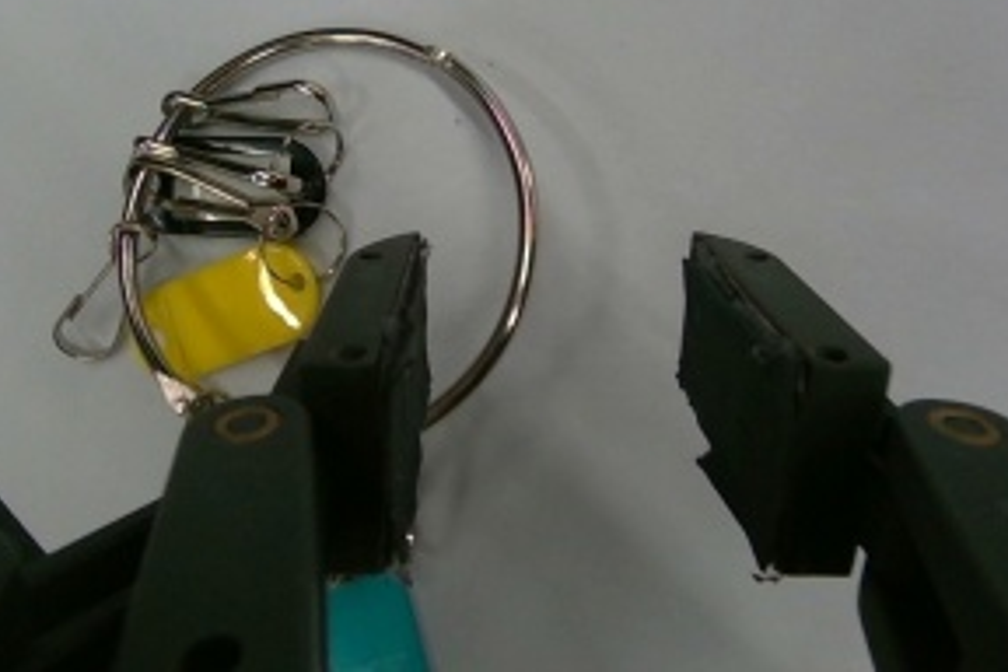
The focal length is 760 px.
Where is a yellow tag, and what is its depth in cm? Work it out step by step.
Pixel: (215, 316)
Edge pixels: (217, 259), (258, 356)
Size in the image = √((258 − 217)² + (356 − 259)²) = 105 px
Actual size ≈ 2.3 cm
Depth = focal length × actual size ÷ size in the image = 760 × 2.3 ÷ 105 = 16.6 cm
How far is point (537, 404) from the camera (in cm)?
15.9
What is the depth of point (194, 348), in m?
0.167
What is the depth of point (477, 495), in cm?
16.2
